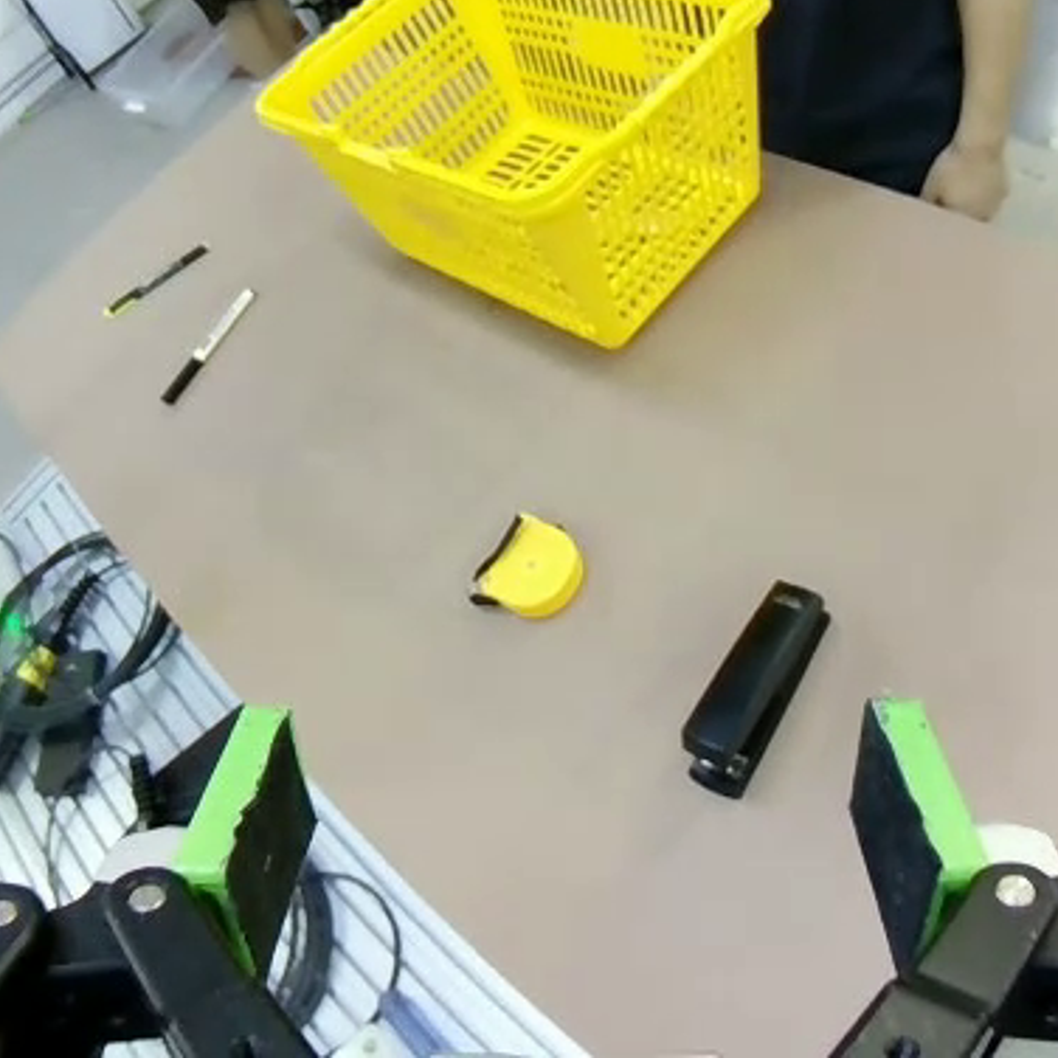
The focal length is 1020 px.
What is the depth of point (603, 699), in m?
0.58
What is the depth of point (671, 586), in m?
0.61
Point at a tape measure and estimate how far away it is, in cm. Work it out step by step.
Position in the image: (530, 566)
Opposite edges: (512, 612), (556, 523)
Apparent span = √((556 − 512)² + (612 − 523)²) = 99 px
Real span ≈ 6.2 cm
Depth = focal length × real span ÷ apparent span = 1020 × 6.2 ÷ 99 = 63.9 cm
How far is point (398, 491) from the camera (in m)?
0.73
